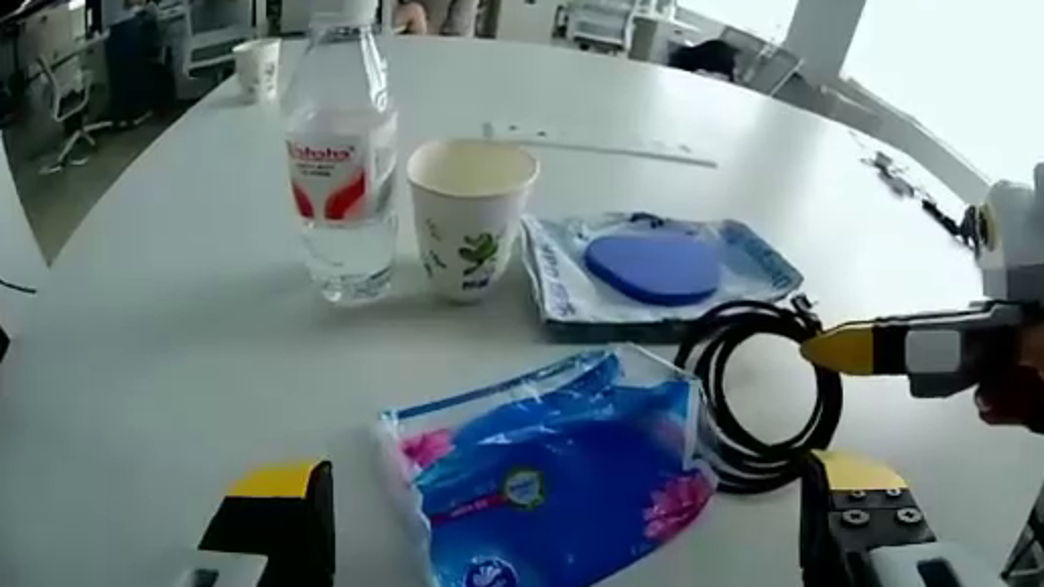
**Question:** What's the end-to-end length of the paper cup at [482, 226]? Give it in cm. Digits only.
**Answer:** 9.1

**Question:** Which lies at the greater depth: the blue printed plastic packet at [541, 480] or the paper cup at [482, 226]?
**Answer:** paper cup

